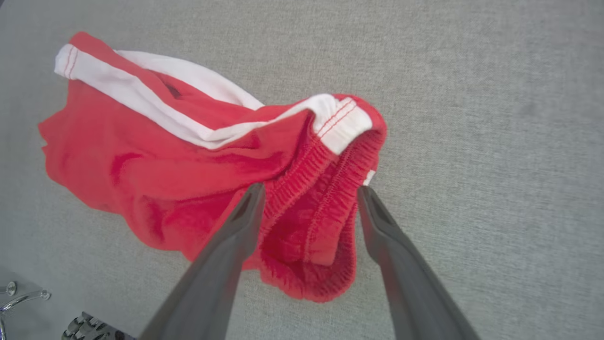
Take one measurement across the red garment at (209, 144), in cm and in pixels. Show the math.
Actual span ≈ 13.2 cm
Edges: (184, 254), (225, 78)
Apparent span = √((225 − 184)² + (254 − 78)²) = 181 px
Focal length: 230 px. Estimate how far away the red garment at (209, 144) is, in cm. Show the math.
Depth = focal length × actual span / apparent span = 230 × 13.2 / 181 = 16.8 cm
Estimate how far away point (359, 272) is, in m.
0.149
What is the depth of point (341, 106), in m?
0.107
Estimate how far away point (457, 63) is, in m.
0.154
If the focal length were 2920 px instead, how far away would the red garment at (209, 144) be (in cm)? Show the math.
Depth = focal length × actual span / apparent span = 2920 × 13.2 / 181 = 213.0 cm
